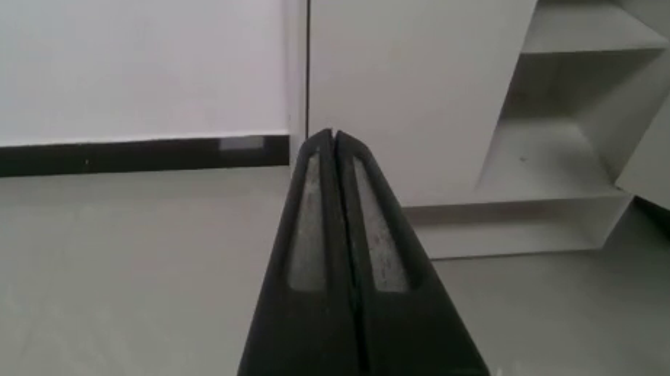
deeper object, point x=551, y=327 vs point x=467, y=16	point x=551, y=327
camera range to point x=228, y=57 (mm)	681
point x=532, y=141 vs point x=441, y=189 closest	point x=441, y=189
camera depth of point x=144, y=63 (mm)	665
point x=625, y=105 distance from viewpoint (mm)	621
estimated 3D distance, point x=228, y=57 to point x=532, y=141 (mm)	460
